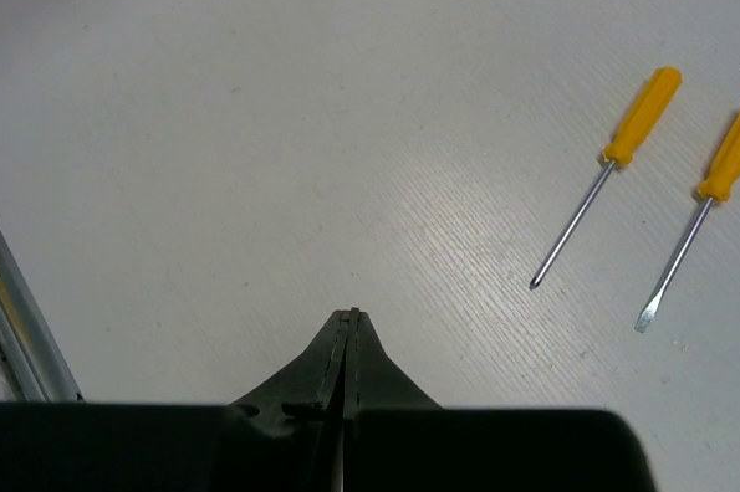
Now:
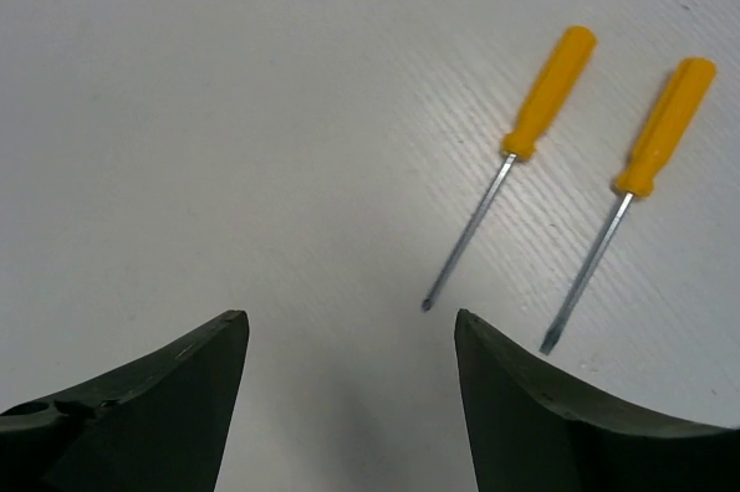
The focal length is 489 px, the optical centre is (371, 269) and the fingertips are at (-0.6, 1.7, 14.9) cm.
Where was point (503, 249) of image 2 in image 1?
[602, 239]
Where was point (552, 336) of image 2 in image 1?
[646, 315]
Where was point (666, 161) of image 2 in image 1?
out of view
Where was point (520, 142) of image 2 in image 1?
[621, 151]
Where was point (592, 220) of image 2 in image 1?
[676, 219]
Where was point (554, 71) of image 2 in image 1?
[649, 98]
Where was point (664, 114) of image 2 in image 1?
[739, 137]
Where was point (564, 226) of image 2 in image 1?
[653, 223]
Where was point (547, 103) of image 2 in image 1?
[644, 123]
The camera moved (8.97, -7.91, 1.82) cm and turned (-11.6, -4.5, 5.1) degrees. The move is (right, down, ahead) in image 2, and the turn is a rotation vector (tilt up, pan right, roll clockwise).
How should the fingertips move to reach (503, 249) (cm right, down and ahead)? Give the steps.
Match in image 1: (602, 239)
Lens distortion: small
With the camera's turn undone = (602, 239) rotated by (11.6, 4.5, -5.1) degrees = (653, 109)
Parallax in x = 653 − 503 = 150 px
Pixels from centre = 653 − 371 = 282 px
Depth = (focal length × move right − pixels from centre × move ahead) ÷ parallax = (489 × 8.97 − 282 × 1.82) ÷ 150 = (4386.33 − 513.24) ÷ 150 = 3873.09 ÷ 150 = 25.8 cm
Right of the camera = (x − centre x) × depth ÷ focal length = (503 − 371) × 25.8 ÷ 489 = 7.0 cm
Down from the camera = (y − centre y) × depth ÷ focal length = (249 − 269) × 25.8 ÷ 489 = -1.1 cm
Offset = (right, down, depth) − fingertips = (7.0, -1.1, 25.8) − (-0.6, 1.7, 14.9) = (7.6, -2.8, 10.9) cm
If I closed now, would that point be between the fingertips? no
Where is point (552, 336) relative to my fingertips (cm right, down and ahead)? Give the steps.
Match in image 1: (646, 315)
Lens distortion: small
With the camera's turn undone = (646, 315) rotated by (11.6, 4.5, -5.1) degrees = (700, 188)
Parallax in x = 700 − 552 = 148 px
Pixels from centre = 700 − 371 = 329 px
Depth = (focal length × move right − pixels from centre × move ahead) ÷ parallax = (489 × 8.97 − 329 × 1.82) ÷ 148 = (4386.33 − 598.78) ÷ 148 = 3787.55 ÷ 148 = 25.6 cm
Right of the camera = (x − centre x) × depth ÷ focal length = (552 − 371) × 25.6 ÷ 489 = 9.5 cm
Down from the camera = (y − centre y) × depth ÷ focal length = (336 − 269) × 25.6 ÷ 489 = 3.5 cm
Offset = (right, down, depth) − fingertips = (9.5, 3.5, 25.6) − (-0.6, 1.7, 14.9) = (10.1, 1.8, 10.7) cm
If I closed now, would that point be between the fingertips? no
